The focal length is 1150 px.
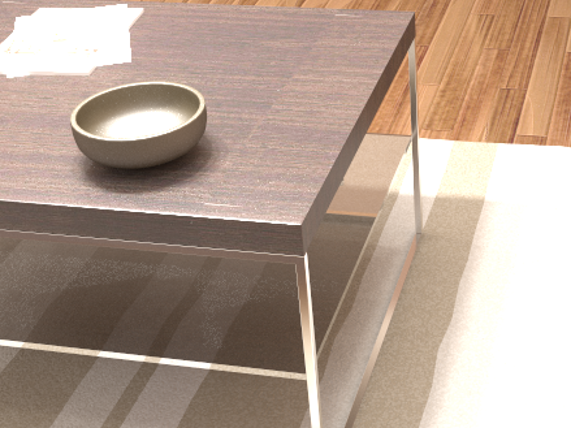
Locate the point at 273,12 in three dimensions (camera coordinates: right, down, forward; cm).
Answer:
(-3, -43, 245)

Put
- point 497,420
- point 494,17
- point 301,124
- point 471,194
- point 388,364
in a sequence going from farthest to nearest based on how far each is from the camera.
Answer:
point 494,17
point 471,194
point 388,364
point 497,420
point 301,124

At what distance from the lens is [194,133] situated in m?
1.86

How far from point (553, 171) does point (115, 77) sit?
1199mm

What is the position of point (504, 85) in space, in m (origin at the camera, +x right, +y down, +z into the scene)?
(0.64, -0.38, 3.34)

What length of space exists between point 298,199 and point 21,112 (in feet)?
2.07

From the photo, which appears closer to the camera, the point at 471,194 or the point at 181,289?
the point at 181,289

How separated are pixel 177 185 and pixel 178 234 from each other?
10 cm

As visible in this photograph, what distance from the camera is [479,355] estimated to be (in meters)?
2.28

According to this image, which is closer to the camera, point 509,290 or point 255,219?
point 255,219

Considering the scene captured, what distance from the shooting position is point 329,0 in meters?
4.05

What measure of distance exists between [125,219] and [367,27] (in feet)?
2.57

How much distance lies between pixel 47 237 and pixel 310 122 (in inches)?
18.8

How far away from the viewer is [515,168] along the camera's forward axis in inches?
114

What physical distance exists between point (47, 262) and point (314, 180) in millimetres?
656

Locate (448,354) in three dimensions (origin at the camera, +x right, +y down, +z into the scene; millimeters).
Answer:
(322, 278, 2291)

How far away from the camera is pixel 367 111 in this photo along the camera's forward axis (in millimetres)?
2049

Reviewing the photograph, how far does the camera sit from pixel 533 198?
2.76 meters

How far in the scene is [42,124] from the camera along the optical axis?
2.07 m

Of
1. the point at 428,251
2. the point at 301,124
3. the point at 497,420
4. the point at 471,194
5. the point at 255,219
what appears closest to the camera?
the point at 255,219

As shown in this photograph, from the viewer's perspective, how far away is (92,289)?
2.13 meters

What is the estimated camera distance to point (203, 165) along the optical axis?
1.89m

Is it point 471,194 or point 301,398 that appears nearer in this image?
point 301,398
